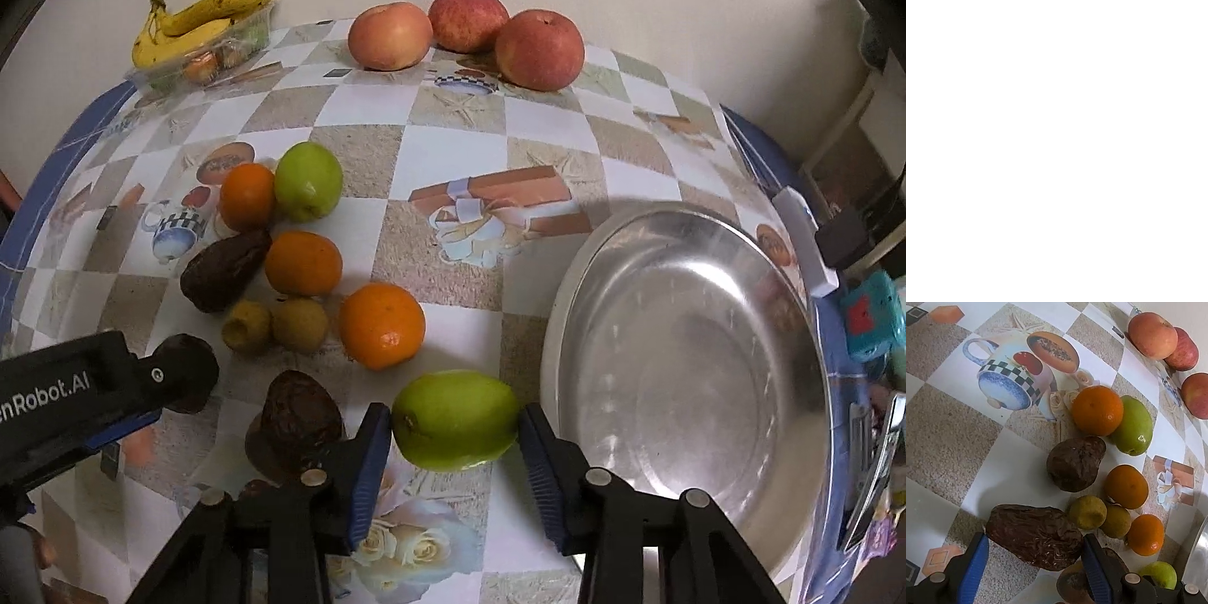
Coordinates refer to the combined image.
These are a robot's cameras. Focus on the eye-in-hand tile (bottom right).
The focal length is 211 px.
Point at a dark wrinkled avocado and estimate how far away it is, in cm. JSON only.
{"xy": [1033, 536], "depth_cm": 10.7}
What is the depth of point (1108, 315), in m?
0.217
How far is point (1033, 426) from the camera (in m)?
0.149
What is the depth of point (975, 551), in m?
0.093
